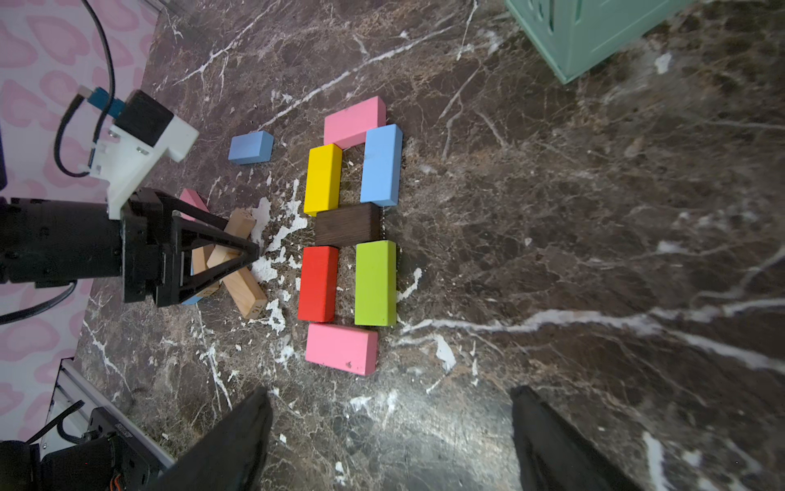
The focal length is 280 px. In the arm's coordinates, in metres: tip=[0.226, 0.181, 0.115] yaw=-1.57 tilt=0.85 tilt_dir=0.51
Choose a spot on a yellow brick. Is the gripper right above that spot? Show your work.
Yellow brick: pixel (323, 183)
Spot straight below the gripper: (467, 364)
Error right in the picture ≈ -0.118 m
Error up in the picture ≈ 0.141 m
Picture right, in the arm's axes = (cos(yaw), sin(yaw)) = (cos(-1.57), sin(-1.57)) = (0.001, -1.000)
Picture up, in the arm's axes = (-sin(yaw), cos(yaw)) = (1.000, 0.001)
Move = error right × picture right + error up × picture up = -0.118 × (0.001, -1.000) + 0.141 × (1.000, 0.001) = (0.141, 0.118) m
New position = tip + move = (0.226, 0.181) + (0.141, 0.118) = (0.367, 0.299) m
Length of the move = √(0.141² + 0.118²) = 0.184 m
Lined up (within 0.02 m)? 0.184 ≥ 0.02, so no
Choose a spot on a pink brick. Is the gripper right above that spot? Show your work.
Pink brick: pixel (339, 346)
Spot straight below the gripper: (467, 364)
Error right in the picture ≈ -0.095 m
Error up in the picture ≈ 0.008 m
Picture right, in the arm's axes = (cos(yaw), sin(yaw)) = (cos(-1.57), sin(-1.57)) = (0.001, -1.000)
Picture up, in the arm's axes = (-sin(yaw), cos(yaw)) = (1.000, 0.001)
Move = error right × picture right + error up × picture up = -0.095 × (0.001, -1.000) + 0.008 × (1.000, 0.001) = (0.008, 0.095) m
New position = tip + move = (0.226, 0.181) + (0.008, 0.095) = (0.234, 0.276) m
Length of the move = √(0.008² + 0.095²) = 0.095 m
Lined up (within 0.02 m)? 0.095 ≥ 0.02, so no
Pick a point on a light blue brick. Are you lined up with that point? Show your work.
Light blue brick: pixel (382, 138)
Spot straight below the gripper: (467, 364)
Error right in the picture ≈ -0.053 m
Error up in the picture ≈ 0.163 m
Picture right, in the arm's axes = (cos(yaw), sin(yaw)) = (cos(-1.57), sin(-1.57)) = (0.001, -1.000)
Picture up, in the arm's axes = (-sin(yaw), cos(yaw)) = (1.000, 0.001)
Move = error right × picture right + error up × picture up = -0.053 × (0.001, -1.000) + 0.163 × (1.000, 0.001) = (0.163, 0.053) m
New position = tip + move = (0.226, 0.181) + (0.163, 0.053) = (0.389, 0.234) m
Length of the move = √(0.163² + 0.053²) = 0.171 m
Lined up (within 0.02 m)? 0.171 ≥ 0.02, so no
